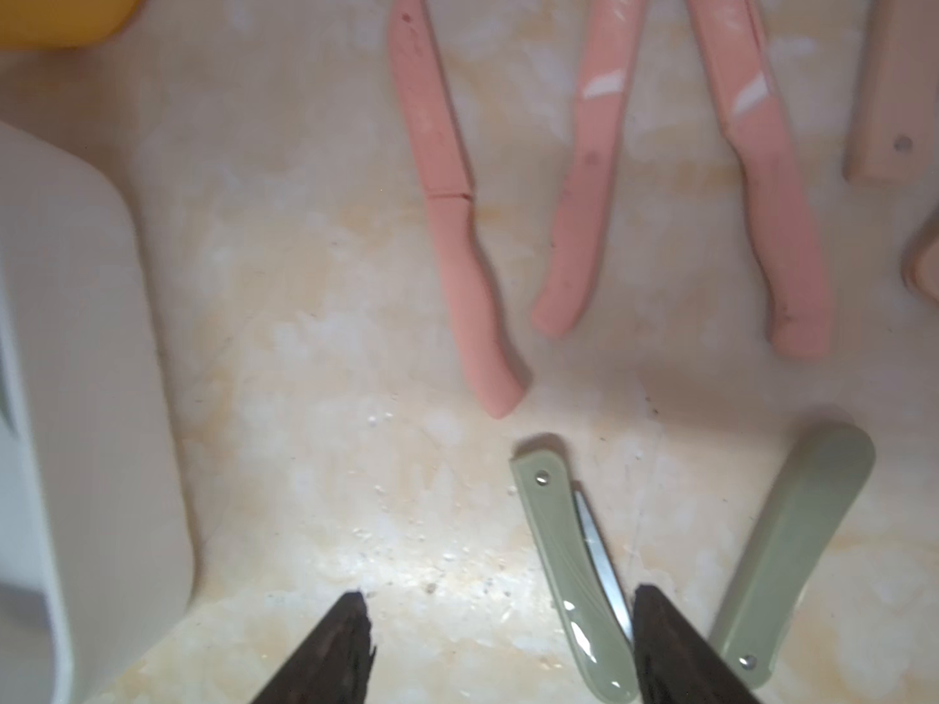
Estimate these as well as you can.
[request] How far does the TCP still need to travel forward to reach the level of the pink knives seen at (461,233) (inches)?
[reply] 5.0 in
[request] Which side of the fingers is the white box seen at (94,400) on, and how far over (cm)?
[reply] 15.8 cm left
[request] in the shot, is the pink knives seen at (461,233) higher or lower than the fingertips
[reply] higher
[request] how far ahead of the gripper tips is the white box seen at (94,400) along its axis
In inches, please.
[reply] 3.3 in
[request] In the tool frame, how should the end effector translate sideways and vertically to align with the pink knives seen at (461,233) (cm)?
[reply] 1.4 cm left and 5.8 cm up
